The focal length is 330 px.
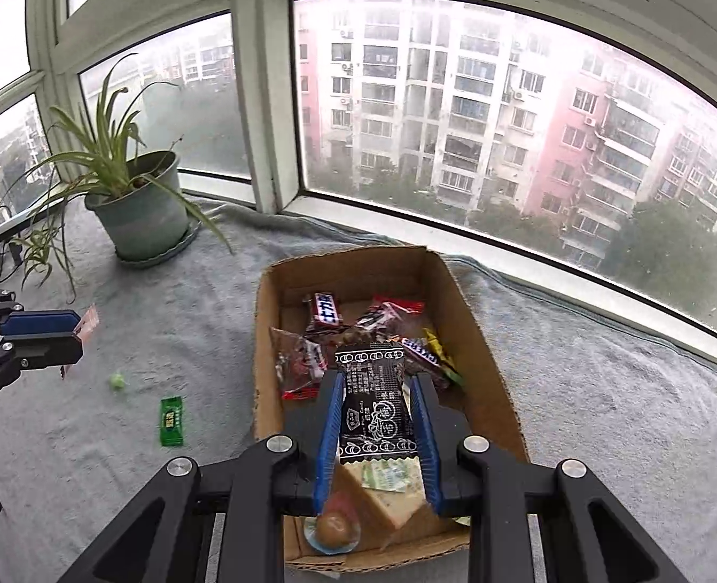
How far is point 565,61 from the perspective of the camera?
0.688 ft

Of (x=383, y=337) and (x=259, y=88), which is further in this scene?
(x=259, y=88)

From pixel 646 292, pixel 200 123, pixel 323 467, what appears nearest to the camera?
pixel 323 467

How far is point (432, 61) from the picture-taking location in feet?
0.90

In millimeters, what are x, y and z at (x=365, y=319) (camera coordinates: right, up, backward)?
(6, -24, -289)

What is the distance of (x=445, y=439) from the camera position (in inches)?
3.10

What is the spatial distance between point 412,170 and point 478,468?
364mm

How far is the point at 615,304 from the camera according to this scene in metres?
0.33

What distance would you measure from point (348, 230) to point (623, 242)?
0.36 meters

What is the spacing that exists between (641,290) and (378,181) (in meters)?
0.39

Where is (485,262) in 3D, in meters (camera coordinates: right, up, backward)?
(0.152, 0.036, -0.373)

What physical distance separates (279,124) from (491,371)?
36.1 centimetres

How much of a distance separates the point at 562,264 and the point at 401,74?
30.0cm

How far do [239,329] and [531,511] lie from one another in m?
0.31

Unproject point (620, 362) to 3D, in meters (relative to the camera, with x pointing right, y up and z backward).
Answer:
(0.301, -0.080, -0.285)

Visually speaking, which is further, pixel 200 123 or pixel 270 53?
pixel 200 123

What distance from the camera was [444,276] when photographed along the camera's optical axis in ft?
0.98

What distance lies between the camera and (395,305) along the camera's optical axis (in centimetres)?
30.2

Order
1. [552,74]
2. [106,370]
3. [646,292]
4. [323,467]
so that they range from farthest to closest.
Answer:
1. [646,292]
2. [106,370]
3. [552,74]
4. [323,467]

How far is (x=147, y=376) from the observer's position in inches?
11.04

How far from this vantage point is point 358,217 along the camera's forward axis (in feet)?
1.40

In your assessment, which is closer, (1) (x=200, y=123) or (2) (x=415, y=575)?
(2) (x=415, y=575)

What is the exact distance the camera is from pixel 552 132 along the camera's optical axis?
26.9 cm
